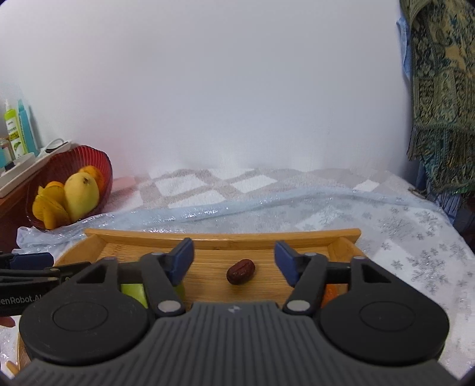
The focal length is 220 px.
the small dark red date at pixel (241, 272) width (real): 1.3 inches
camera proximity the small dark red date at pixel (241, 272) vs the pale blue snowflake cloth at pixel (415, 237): The small dark red date
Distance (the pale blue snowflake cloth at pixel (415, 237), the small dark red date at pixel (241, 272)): 10.6 inches
